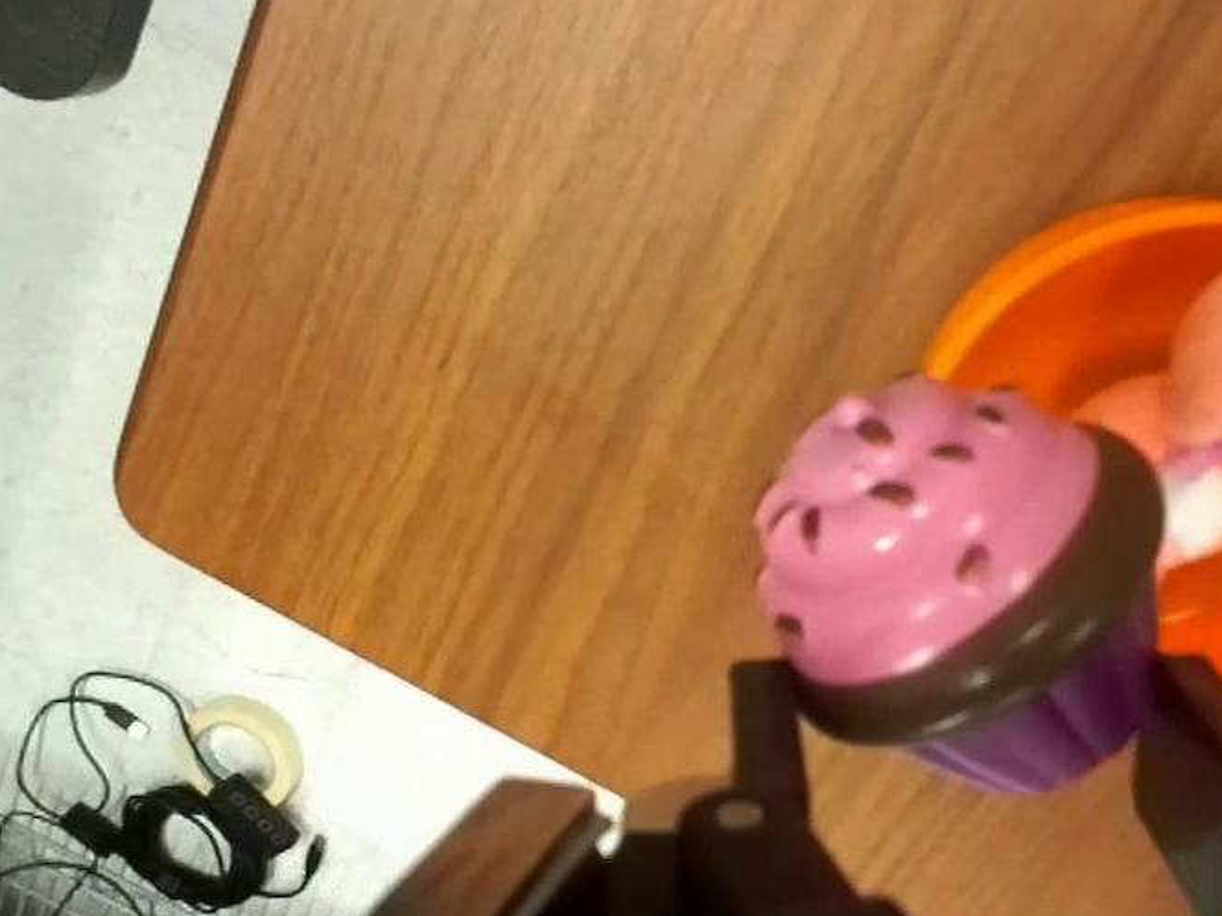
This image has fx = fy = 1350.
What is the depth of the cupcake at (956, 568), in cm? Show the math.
Physical span ≈ 4.3 cm
Edge pixels: (920, 758), (990, 392)
Span in pixels = sqrt((990 - 920)^2 + (758 - 392)^2) = 373 px
Depth = focal length * physical span / span in pixels = 1350 * 4.3 / 373 = 15.6 cm
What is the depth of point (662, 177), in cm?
23.8
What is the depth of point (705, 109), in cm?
23.2
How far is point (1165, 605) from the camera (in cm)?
23.6
